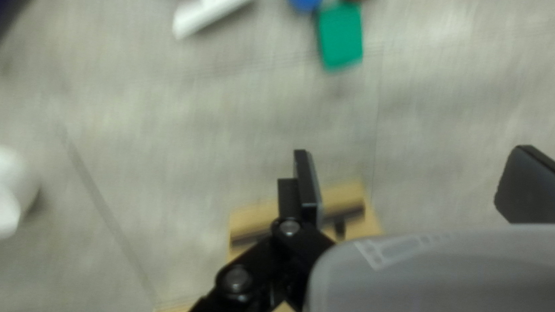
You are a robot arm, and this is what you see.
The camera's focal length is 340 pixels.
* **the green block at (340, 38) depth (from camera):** 26.2 centimetres.
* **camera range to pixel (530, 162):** 12.9 centimetres.
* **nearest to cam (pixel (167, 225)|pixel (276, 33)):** Pixel (276, 33).
